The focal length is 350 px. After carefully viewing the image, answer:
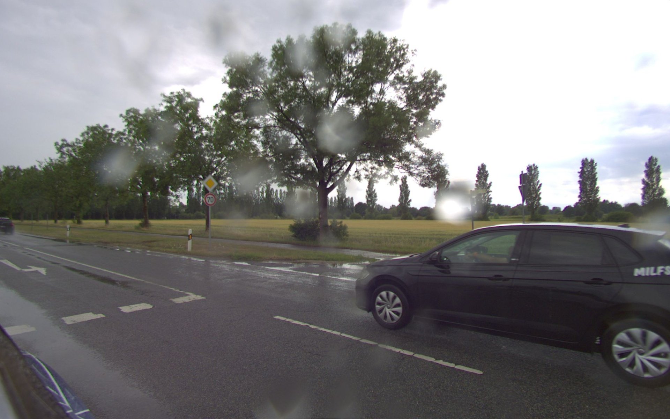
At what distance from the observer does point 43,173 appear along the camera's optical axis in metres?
64.3

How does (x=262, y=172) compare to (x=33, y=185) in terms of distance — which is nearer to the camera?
(x=262, y=172)

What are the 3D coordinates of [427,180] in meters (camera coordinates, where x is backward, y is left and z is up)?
(-18.82, -5.32, 1.47)

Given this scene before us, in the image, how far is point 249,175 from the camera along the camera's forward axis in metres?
30.0

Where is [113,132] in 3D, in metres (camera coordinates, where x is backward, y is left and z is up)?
(-39.48, 24.52, 8.36)

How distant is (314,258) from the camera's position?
13.1 meters

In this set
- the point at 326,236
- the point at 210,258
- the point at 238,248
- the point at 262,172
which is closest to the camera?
the point at 210,258

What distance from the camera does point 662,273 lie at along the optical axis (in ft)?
9.81

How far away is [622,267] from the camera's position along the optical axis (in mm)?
3232

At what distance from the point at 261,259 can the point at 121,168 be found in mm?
30181

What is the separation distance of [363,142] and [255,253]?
7.09 metres

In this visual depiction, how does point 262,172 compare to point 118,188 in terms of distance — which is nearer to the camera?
point 262,172

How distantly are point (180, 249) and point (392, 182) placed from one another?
14.1 m

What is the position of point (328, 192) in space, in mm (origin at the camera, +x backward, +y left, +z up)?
(-21627, 81, 974)

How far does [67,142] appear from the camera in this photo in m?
34.6

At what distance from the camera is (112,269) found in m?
10.2

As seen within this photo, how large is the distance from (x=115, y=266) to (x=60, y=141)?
3132cm

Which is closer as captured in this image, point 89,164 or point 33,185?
point 89,164

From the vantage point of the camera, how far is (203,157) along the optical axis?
29632 mm

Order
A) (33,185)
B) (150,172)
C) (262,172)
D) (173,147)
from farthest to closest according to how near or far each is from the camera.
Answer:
(33,185) → (173,147) → (150,172) → (262,172)

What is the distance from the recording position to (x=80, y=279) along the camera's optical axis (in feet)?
27.4

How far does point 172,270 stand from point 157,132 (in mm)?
23328

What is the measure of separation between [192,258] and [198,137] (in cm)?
2327
